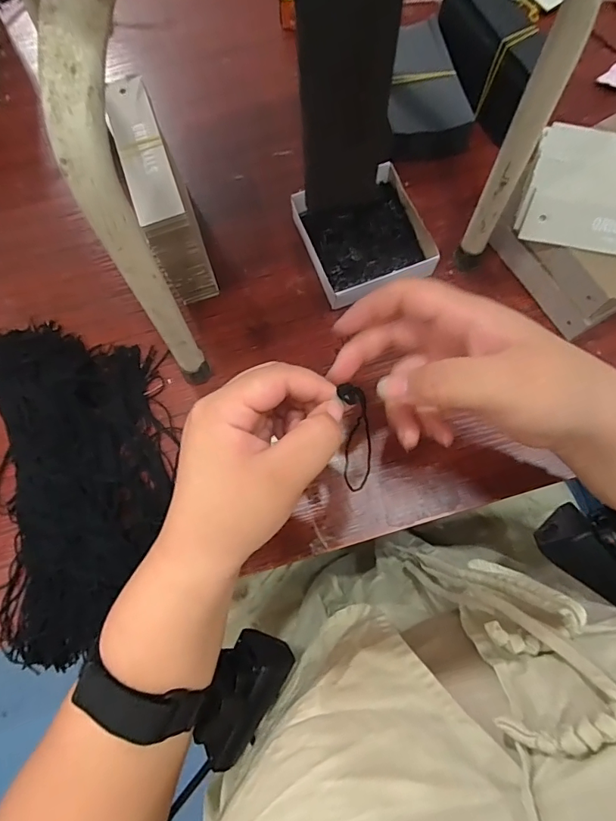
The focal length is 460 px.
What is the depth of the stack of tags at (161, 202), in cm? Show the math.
Opposite edges: (121, 77), (197, 302)
Physical size ≈ 19.4 cm
Size in the image = √((197 - 121)² + (302 - 77)²) = 237 px
Depth = focal length × physical size / size in the image = 460 × 19.4 / 237 = 37.7 cm
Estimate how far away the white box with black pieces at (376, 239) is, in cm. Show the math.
Opposite edges: (301, 191), (345, 308)
Physical size ≈ 11.1 cm
Size in the image = √((345 - 301)² + (308 - 191)²) = 125 px
Depth = focal length × physical size / size in the image = 460 × 11.1 / 125 = 40.8 cm
